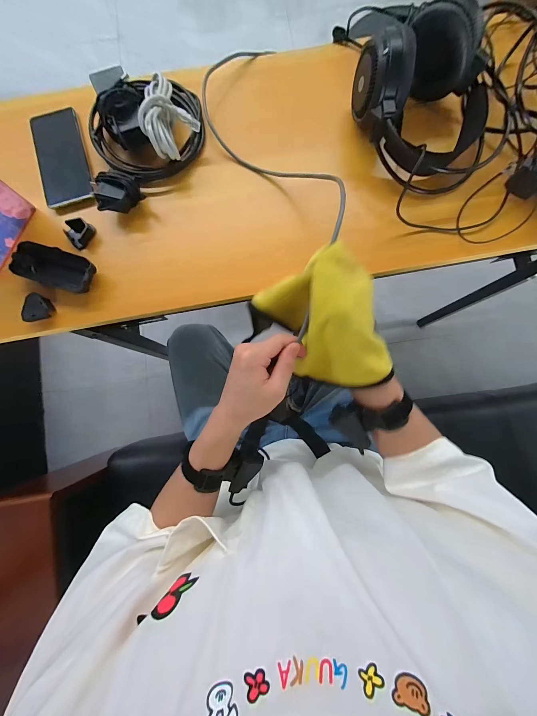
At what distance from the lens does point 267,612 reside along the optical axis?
194 millimetres

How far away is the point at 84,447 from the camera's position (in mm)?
1029

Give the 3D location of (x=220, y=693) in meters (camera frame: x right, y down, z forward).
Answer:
(-0.028, 0.197, 0.156)

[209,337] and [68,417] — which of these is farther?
[68,417]

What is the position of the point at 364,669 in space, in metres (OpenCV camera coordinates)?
(0.057, 0.184, 0.157)

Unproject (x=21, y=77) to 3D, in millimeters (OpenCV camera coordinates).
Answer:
(-1360, -1547, 1466)

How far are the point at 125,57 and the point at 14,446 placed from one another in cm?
246.4

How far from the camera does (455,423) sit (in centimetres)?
65.1

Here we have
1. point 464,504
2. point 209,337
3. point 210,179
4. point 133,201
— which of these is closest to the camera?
point 464,504

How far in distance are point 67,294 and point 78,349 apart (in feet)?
2.79

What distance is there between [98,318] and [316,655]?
43.9cm

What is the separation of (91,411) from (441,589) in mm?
1222

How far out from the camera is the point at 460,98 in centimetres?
40.7

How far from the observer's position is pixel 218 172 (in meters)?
0.43

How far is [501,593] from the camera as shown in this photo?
0.638 feet

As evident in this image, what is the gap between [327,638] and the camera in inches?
6.84

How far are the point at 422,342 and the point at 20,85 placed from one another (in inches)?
98.13

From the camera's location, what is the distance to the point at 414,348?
1.12 metres

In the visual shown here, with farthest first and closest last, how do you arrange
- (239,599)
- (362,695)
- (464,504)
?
(464,504) > (239,599) > (362,695)

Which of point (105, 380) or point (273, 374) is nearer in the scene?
point (273, 374)

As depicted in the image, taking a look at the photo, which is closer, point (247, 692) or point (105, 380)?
point (247, 692)

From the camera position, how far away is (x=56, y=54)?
155.2cm

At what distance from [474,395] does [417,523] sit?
0.67m
